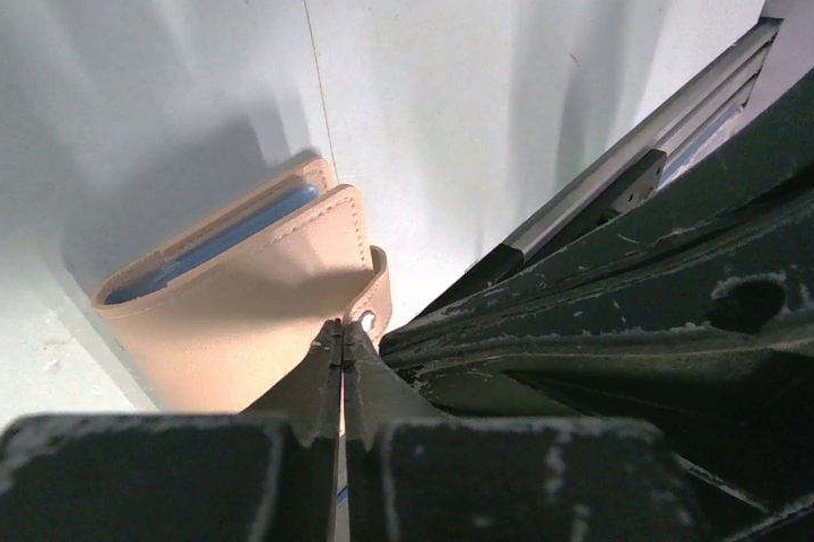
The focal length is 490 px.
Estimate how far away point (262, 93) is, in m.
0.13
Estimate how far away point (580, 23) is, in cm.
22.1
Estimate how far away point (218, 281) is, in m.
0.13
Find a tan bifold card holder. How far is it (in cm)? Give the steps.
Pixel: (217, 332)
Endpoints: (140, 369), (367, 236)
Size in pixels = sqrt((367 - 140)^2 + (369 - 236)^2) = 263 px
Physical size ≈ 7.3 cm
Distance = focal length * physical size / size in pixels = 490 * 7.3 / 263 = 13.6 cm
